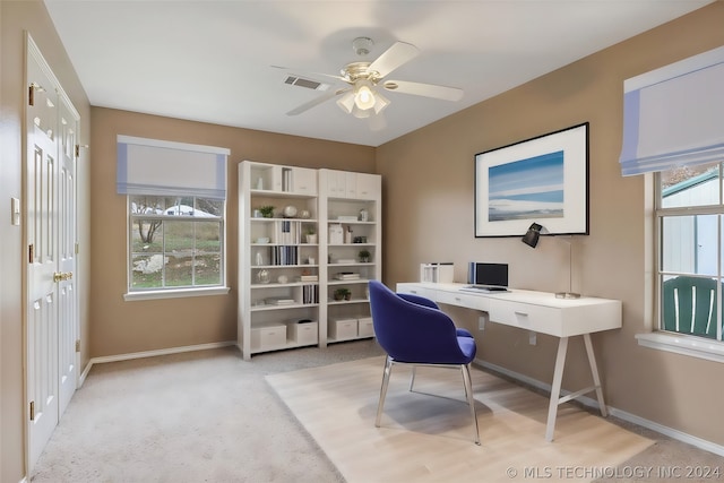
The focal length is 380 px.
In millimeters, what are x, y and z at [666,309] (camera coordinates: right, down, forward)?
(1957, 436, 2459)

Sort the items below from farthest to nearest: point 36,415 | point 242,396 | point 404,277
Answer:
1. point 404,277
2. point 242,396
3. point 36,415

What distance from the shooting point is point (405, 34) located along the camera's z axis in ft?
8.00

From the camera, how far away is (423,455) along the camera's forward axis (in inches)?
83.4

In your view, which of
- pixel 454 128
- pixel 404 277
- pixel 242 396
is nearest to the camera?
pixel 242 396

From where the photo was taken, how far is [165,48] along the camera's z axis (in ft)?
8.58

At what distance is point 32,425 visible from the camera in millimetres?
1953

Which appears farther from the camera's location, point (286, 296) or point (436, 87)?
point (286, 296)

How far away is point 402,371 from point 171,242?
277 cm

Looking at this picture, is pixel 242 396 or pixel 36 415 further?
pixel 242 396

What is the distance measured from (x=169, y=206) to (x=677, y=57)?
14.5 feet

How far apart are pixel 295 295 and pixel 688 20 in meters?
3.96

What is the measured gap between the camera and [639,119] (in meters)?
2.41

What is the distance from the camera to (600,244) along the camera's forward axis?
8.79ft

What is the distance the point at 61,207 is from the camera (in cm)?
259

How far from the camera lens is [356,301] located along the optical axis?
4.66 meters

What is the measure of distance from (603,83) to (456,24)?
1.16m

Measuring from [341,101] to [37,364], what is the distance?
2.32 m

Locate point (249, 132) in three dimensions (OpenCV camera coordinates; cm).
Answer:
(-131, -127, 446)

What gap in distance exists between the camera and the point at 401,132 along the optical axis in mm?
4633

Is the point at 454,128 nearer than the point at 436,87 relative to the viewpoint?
No

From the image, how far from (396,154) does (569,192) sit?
2.41 metres

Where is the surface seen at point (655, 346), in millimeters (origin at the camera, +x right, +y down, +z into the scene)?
(1816, 651, 2369)
